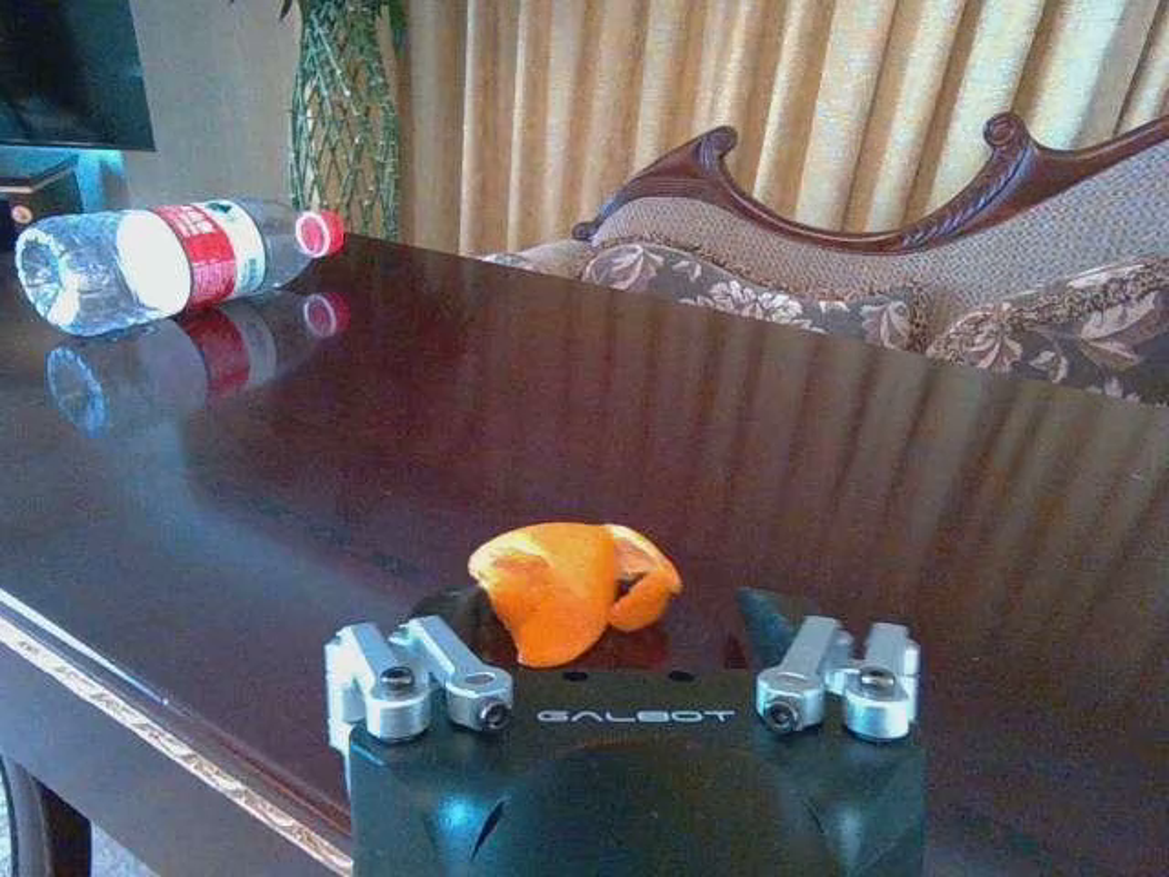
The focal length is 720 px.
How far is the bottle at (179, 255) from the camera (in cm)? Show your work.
Real size ≈ 5.9 cm
Edge pixels: (174, 205), (185, 309)
Size in pixels = sqrt((185 - 174)^2 + (309 - 205)^2) = 105 px
Depth = focal length * real size / size in pixels = 720 * 5.9 / 105 = 40.5 cm
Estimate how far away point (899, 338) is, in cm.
136.5
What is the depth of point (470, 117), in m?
2.40
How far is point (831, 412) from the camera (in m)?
0.38
